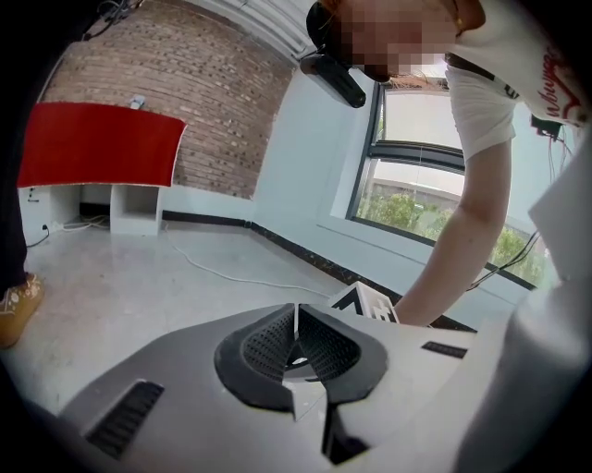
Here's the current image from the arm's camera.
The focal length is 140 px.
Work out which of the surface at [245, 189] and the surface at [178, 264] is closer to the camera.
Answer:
The surface at [178, 264] is closer.
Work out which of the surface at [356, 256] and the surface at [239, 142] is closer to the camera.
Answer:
The surface at [356, 256] is closer.
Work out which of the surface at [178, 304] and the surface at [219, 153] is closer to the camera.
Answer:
The surface at [178, 304] is closer.
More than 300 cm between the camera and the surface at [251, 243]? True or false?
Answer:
false
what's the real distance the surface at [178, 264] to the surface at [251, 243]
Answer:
About 61.4 cm.
